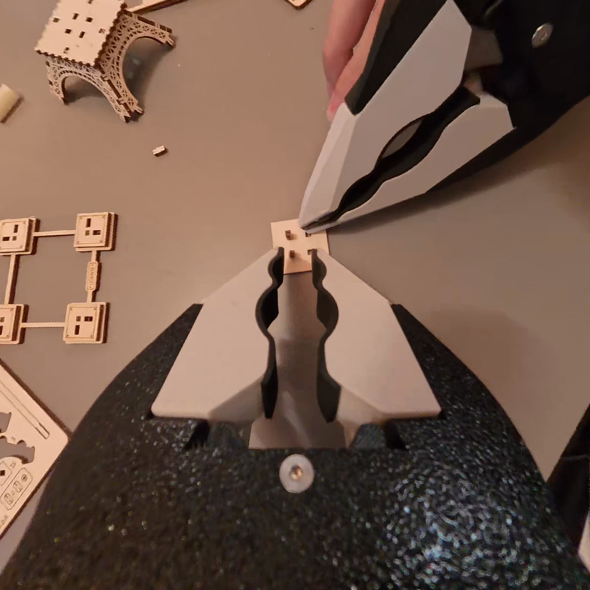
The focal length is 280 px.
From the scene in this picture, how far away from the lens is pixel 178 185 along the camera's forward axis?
0.181m

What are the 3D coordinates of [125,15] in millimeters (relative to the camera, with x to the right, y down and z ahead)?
(-107, -177, 169)

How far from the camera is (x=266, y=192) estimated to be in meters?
0.171

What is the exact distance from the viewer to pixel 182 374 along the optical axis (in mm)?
74

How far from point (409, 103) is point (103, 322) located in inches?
7.77

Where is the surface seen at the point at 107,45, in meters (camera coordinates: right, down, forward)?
(-0.115, -0.154, 0.167)

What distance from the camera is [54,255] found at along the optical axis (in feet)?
0.620

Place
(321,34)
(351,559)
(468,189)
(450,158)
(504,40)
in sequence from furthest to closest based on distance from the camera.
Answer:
1. (321,34)
2. (468,189)
3. (450,158)
4. (504,40)
5. (351,559)

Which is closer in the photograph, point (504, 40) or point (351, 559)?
point (351, 559)

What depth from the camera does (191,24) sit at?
7.57 inches

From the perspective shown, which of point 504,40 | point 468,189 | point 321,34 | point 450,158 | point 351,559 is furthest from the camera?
point 321,34

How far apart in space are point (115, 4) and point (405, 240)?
22.8cm

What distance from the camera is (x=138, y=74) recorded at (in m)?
0.194

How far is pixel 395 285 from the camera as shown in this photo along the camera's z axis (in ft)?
0.507

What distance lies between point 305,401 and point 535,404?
113mm

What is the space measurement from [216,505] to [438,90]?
137mm

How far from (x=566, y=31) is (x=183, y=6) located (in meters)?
0.237

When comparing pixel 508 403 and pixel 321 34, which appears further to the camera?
pixel 321 34

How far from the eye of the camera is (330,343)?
0.082 meters

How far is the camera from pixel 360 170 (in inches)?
4.76

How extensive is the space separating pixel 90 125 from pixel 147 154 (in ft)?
0.176

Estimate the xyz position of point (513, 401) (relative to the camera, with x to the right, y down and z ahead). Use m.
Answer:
(0.109, 0.052, 0.140)

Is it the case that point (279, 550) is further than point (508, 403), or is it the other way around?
point (508, 403)
